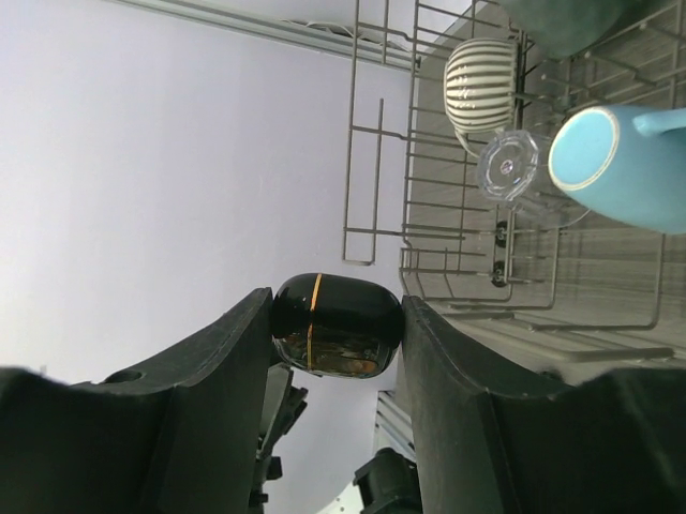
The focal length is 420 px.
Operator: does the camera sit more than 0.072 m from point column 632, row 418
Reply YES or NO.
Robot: NO
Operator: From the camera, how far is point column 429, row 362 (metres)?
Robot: 0.094 m
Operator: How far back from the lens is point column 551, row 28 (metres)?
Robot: 0.379 m
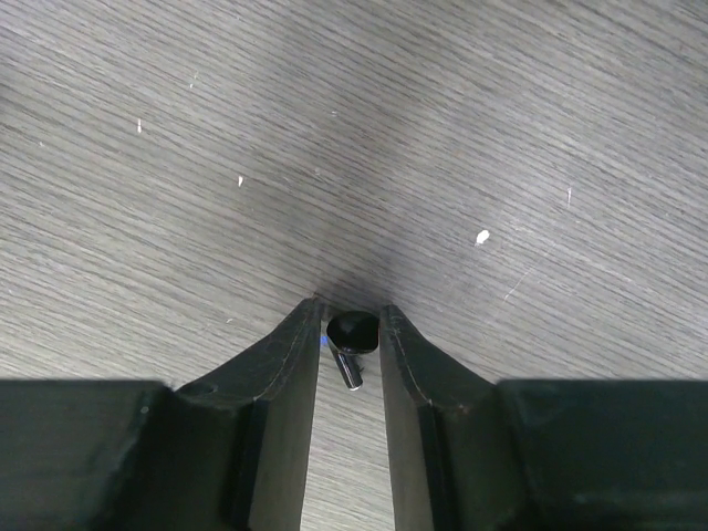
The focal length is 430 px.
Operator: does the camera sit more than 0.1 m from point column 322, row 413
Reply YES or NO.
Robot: YES
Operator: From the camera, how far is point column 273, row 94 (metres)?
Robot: 0.128 m
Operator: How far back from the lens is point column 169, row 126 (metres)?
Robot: 0.132 m
